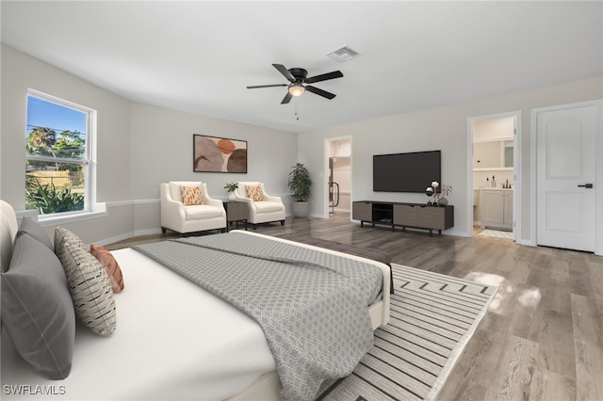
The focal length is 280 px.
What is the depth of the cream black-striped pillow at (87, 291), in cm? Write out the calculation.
Endpoints: (77, 244), (104, 336)
Actual span ≈ 31.6 cm
Span in pixels = √((104 - 77)² + (336 - 244)²) = 96 px
Distance from the camera = focal length · actual span / span in pixels = 280 · 31.6 / 96 = 92.2 cm
